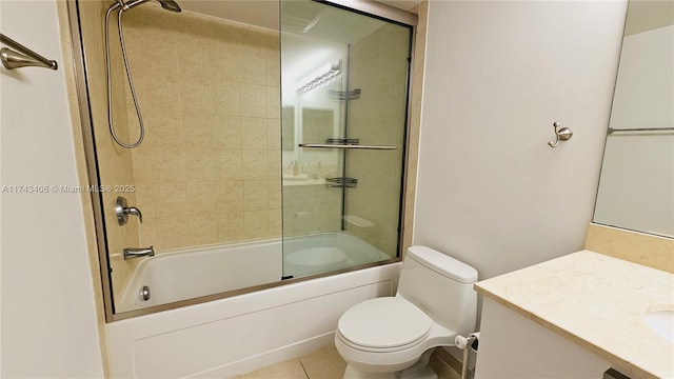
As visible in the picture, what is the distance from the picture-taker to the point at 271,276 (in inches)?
71.1

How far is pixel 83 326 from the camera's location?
1.07m

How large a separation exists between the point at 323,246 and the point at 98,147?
4.42ft

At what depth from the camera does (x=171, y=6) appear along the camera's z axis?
55.3 inches

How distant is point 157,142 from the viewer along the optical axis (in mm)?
1961

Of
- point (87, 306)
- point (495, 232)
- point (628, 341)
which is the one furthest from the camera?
point (495, 232)

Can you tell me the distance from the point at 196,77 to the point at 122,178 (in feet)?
2.84

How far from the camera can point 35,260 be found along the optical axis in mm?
797

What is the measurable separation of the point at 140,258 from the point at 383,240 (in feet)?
5.43

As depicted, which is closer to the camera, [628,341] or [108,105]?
[628,341]

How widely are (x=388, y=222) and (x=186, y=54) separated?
1.88 meters

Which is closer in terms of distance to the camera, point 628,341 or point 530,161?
point 628,341

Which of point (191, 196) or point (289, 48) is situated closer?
point (289, 48)

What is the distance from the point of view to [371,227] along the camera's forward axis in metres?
2.11

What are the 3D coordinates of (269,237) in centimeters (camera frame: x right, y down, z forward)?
(-59, 41, 240)

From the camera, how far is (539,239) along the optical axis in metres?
1.21

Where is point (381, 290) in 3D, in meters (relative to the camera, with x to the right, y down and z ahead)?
(0.32, 0.72, 1.99)

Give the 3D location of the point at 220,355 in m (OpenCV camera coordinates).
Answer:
(-0.63, 0.89, 1.50)

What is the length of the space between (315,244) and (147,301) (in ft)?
3.42

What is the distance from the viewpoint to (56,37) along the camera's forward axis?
96 cm

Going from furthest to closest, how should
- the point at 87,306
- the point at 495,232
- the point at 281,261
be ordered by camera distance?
the point at 281,261 > the point at 495,232 > the point at 87,306

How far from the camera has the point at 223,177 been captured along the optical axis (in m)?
2.20

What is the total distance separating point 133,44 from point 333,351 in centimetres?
238
